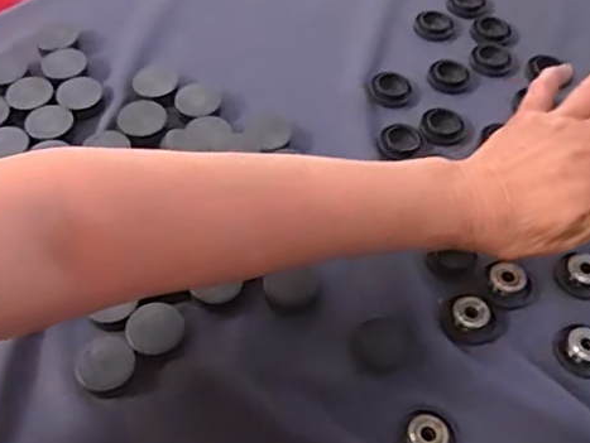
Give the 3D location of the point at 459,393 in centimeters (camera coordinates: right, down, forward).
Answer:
(9.4, 9.8, 40.8)

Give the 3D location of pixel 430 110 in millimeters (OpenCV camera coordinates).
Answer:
(102, -84, 535)

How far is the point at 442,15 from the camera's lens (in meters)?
0.59

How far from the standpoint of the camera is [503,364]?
0.42m

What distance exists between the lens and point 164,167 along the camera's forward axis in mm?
330

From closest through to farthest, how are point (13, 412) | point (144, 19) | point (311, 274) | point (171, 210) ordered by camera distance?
point (171, 210)
point (13, 412)
point (311, 274)
point (144, 19)

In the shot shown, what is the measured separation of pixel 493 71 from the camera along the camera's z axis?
1.842 ft

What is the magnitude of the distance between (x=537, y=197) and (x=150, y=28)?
1.111 ft

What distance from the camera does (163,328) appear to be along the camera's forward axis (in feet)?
1.35

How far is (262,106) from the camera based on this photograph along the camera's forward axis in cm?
54.5

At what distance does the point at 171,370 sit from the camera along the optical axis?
1.326 ft

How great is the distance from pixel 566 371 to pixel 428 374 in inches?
3.26

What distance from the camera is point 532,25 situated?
61.5 cm

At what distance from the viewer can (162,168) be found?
1.080ft

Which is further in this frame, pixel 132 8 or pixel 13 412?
pixel 132 8

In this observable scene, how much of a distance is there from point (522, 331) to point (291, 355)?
0.469ft

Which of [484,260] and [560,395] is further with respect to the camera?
[484,260]

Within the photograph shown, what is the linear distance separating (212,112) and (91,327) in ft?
0.60

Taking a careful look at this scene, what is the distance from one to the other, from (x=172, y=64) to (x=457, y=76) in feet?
0.74

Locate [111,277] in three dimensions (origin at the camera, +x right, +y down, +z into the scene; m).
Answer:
(-0.085, 0.026, 0.323)

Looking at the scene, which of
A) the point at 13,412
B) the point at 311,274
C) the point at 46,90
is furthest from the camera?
the point at 46,90

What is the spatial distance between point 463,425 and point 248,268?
0.15 metres
